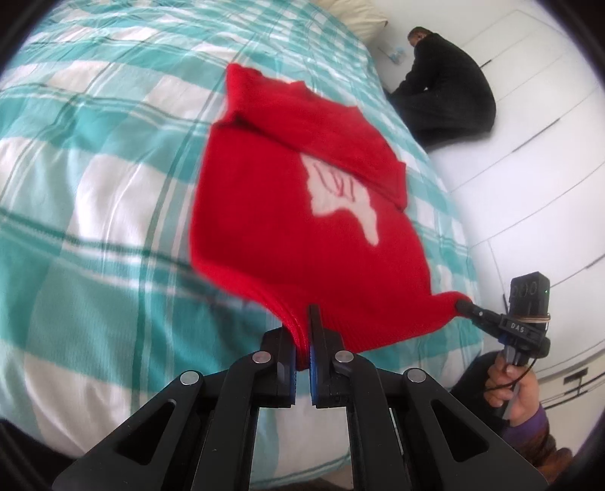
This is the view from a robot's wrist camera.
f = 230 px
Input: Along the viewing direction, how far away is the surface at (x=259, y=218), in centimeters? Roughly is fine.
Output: 20 cm.
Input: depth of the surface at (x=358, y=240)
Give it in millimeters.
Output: 268 mm.
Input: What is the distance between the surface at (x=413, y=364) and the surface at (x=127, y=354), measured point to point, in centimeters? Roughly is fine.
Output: 33 cm.
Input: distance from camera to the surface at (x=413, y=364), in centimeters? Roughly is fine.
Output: 27 cm.
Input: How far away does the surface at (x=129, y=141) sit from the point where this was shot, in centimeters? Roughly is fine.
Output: 16 cm.
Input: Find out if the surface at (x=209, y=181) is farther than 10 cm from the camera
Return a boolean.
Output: True
